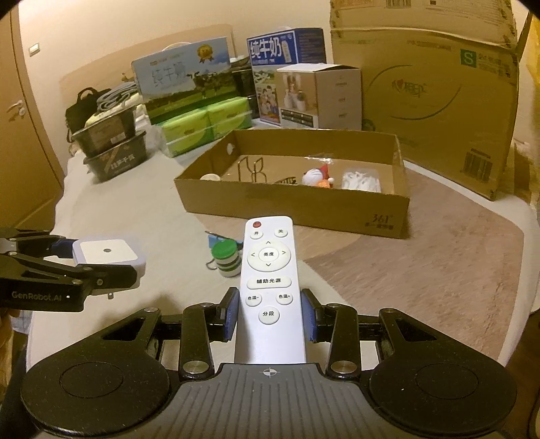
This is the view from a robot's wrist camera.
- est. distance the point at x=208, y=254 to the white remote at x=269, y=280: 204mm
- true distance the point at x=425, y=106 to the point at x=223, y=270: 443mm
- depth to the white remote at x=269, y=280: 144mm
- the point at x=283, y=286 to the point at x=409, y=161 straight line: 459mm
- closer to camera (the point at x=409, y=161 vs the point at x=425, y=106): the point at x=425, y=106
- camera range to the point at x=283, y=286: 139mm
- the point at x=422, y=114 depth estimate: 371mm
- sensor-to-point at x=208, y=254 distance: 330mm
